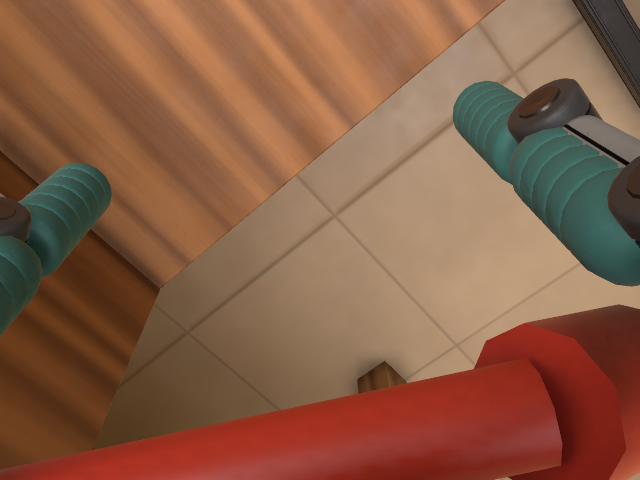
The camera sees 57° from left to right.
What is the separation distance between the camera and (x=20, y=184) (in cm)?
45.7

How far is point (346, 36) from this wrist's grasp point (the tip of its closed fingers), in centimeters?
30.7

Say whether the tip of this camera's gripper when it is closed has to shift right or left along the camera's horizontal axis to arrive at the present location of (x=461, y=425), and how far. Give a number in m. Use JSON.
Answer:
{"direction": "right", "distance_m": 0.024}

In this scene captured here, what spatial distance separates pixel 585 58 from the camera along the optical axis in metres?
0.90

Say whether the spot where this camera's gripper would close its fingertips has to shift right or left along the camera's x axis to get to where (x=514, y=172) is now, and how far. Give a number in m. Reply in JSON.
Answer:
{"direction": "right", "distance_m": 0.041}

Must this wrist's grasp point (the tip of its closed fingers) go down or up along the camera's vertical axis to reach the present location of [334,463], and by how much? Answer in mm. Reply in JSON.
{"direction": "down", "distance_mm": 24}

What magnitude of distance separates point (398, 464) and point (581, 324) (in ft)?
0.12

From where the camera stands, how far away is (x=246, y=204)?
0.49 meters

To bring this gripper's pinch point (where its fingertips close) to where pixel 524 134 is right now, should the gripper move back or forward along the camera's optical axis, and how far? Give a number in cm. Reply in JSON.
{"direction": "back", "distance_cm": 5.5}

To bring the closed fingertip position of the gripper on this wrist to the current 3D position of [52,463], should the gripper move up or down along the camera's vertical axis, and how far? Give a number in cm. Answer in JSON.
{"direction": "down", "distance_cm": 2.7}

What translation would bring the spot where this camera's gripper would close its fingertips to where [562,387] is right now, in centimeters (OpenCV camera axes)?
(4.0, 1.5, -8.2)

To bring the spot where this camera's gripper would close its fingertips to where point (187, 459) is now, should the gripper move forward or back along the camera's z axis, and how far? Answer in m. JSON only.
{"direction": "back", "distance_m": 0.083}

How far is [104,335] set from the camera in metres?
0.43

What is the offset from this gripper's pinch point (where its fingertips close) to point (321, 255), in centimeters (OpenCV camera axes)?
(0.8, 2.1, 87.5)

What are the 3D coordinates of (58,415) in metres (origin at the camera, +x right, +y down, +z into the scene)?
(-0.154, 0.104, 0.351)

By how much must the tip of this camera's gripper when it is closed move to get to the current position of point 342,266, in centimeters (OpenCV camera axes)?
(4.5, 4.1, 88.6)

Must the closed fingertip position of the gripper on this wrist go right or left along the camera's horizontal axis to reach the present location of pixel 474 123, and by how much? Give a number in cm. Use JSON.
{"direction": "right", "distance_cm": 4.0}

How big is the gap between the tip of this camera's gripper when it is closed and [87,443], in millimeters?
258

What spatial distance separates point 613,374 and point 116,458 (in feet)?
0.23
